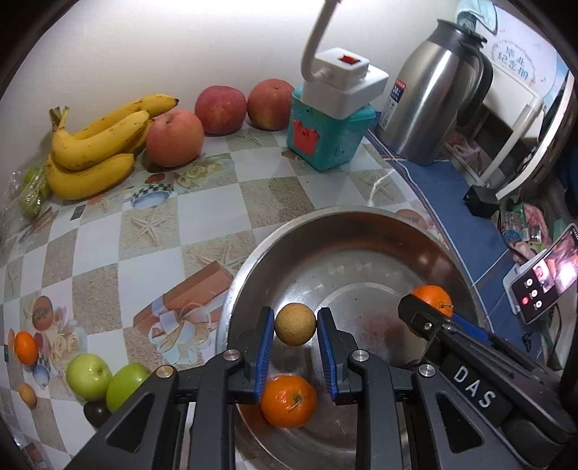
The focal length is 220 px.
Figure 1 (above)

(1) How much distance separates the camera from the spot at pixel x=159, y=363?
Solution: 13.3 centimetres
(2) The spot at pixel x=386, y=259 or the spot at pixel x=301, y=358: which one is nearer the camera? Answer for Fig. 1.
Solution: the spot at pixel x=301, y=358
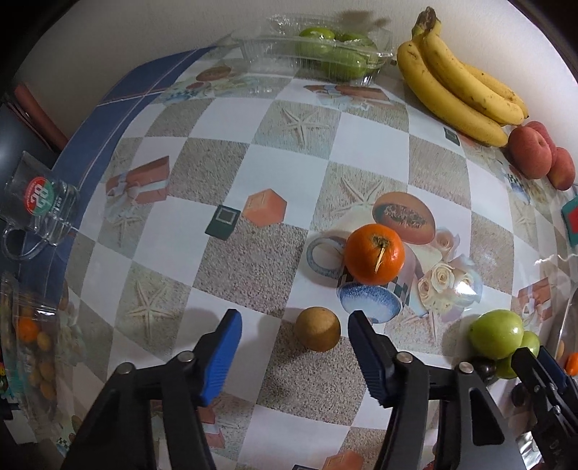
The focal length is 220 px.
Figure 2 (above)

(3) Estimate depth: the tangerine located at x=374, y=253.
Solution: 11.4 centimetres
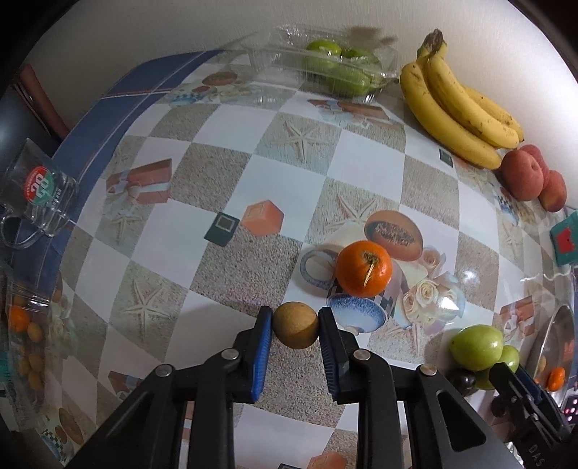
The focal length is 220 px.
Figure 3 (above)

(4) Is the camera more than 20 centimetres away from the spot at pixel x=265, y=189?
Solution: no
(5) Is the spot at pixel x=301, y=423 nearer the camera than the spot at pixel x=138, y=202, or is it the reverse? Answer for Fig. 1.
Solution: the spot at pixel x=301, y=423
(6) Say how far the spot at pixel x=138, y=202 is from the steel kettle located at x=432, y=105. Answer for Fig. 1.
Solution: 41.9 centimetres
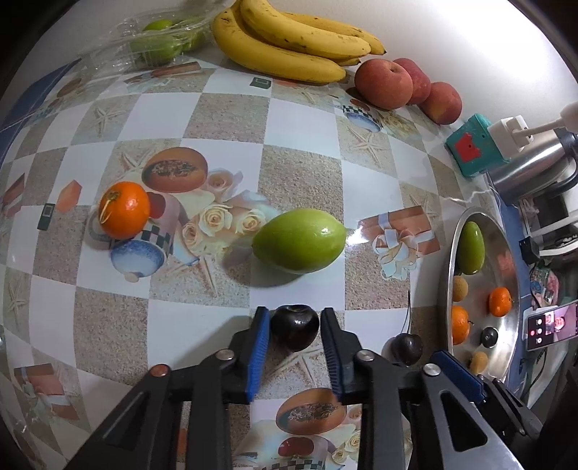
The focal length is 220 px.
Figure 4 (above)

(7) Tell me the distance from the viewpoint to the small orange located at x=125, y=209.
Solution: 9.9 centimetres
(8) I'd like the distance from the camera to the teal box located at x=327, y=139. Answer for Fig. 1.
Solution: 21.2 centimetres
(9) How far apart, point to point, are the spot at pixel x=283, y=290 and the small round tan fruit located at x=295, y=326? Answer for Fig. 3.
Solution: 4.7 centimetres
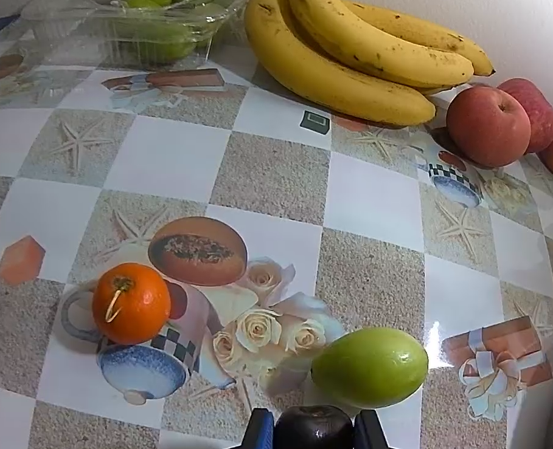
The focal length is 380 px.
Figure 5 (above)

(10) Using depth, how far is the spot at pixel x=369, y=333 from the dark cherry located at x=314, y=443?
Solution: 6.6 centimetres
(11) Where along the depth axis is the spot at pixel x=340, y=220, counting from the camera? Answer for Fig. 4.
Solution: 16.6 centimetres
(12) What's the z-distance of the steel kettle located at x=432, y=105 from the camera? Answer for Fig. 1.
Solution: 23.2 centimetres
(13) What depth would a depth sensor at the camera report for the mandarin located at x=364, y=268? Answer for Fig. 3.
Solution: 12.5 centimetres
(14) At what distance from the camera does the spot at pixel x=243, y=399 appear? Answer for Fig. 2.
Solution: 12.3 centimetres
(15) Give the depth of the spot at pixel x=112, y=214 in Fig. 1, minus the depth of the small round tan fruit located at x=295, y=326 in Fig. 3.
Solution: 7.4 centimetres
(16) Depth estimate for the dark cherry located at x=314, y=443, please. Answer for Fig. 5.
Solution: 10.4 centimetres
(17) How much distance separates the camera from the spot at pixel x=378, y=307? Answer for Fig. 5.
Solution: 19.9 centimetres
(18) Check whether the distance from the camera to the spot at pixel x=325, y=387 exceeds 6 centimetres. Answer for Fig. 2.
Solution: yes
